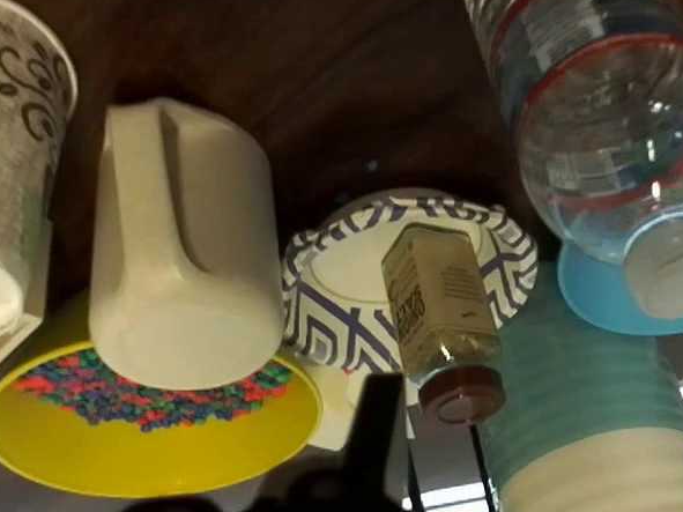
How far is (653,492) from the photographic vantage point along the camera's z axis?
16.22 inches

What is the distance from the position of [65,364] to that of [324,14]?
250 mm

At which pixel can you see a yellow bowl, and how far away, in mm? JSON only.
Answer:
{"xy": [148, 439], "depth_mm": 556}

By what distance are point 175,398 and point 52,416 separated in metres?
0.068

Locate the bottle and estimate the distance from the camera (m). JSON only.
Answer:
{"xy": [606, 94], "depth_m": 0.241}

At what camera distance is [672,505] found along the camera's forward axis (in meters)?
0.409

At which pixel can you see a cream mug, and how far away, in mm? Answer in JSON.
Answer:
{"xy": [183, 244], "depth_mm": 360}

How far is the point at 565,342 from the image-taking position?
465 mm

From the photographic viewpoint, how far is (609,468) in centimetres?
42.1

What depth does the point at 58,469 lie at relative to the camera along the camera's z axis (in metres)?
0.529

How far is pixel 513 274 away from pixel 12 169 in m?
0.253

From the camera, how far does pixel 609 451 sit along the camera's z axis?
42.5 cm

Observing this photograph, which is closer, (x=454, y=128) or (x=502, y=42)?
(x=502, y=42)

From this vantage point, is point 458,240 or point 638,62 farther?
point 458,240

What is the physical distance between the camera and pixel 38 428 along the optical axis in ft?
1.701

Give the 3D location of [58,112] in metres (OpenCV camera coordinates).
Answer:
(-0.112, -0.058, 0.371)

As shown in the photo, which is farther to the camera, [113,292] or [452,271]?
[452,271]

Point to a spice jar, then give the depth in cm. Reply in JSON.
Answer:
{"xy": [445, 318], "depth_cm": 41.1}

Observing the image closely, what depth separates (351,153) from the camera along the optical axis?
1.445ft

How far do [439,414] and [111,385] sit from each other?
0.692 ft

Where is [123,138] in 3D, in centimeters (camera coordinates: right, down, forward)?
(-8.6, -4.7, 36.2)
